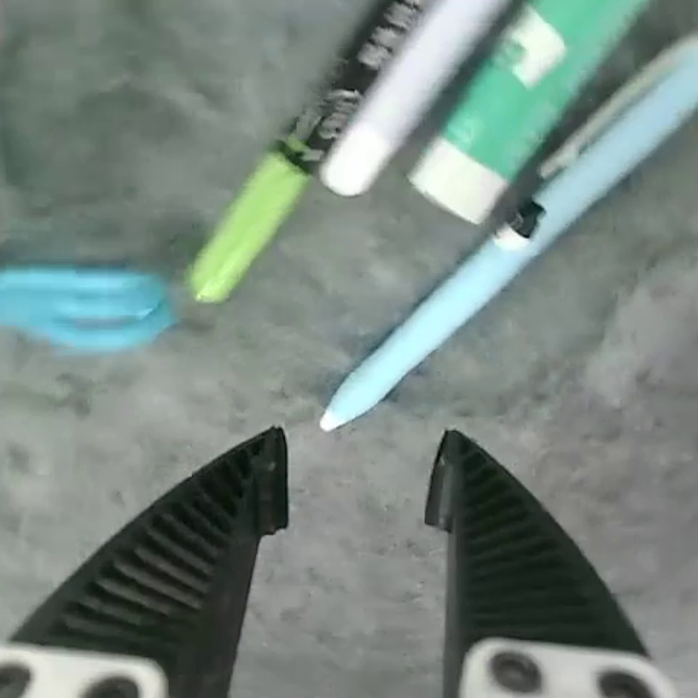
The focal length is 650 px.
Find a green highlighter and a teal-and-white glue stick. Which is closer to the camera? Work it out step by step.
Green highlighter: at (278, 182), depth ~ 16.5 cm
Teal-and-white glue stick: at (553, 47), depth ~ 14.1 cm
Comparison: 14.1 < 16.5
Answer: teal-and-white glue stick
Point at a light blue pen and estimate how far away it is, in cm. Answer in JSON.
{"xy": [691, 71], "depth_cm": 14.8}
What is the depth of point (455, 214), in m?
0.171
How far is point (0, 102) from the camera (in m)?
0.165
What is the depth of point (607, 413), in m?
0.190
